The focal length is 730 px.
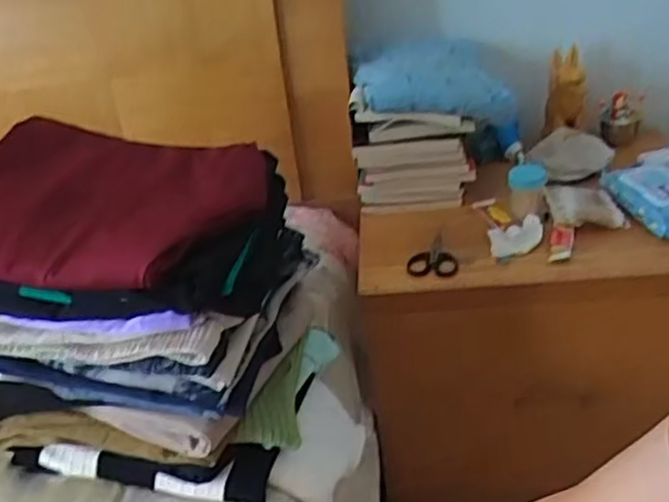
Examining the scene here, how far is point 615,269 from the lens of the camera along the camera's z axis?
0.879m

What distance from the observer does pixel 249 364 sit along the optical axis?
68.2 cm

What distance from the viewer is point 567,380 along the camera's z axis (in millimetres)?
966

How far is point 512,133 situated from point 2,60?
2.592 ft

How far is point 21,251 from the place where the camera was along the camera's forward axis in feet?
1.972

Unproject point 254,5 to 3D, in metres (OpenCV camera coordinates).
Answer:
(-0.115, -0.353, 1.040)

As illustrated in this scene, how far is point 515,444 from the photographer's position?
1.037 metres

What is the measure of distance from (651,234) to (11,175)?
0.758 metres

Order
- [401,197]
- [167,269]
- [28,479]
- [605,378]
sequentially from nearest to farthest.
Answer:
[167,269], [28,479], [605,378], [401,197]

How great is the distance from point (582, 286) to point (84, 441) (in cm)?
59.0

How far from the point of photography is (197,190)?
0.653 metres

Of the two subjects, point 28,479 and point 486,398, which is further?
point 486,398

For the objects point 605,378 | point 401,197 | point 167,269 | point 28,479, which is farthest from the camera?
point 401,197

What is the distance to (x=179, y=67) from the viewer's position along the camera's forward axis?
40.92 inches

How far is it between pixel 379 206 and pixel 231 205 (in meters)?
0.436

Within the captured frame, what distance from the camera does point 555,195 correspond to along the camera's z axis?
3.184 feet

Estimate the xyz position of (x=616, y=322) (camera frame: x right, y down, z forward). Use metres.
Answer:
(0.350, 0.089, 0.910)

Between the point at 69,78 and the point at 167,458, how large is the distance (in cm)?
64.1

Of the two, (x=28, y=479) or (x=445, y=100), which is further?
(x=445, y=100)

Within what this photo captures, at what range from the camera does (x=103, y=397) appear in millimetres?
682

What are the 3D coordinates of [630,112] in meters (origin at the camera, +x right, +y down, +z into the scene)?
(0.461, -0.217, 1.146)

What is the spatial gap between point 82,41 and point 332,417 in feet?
2.042
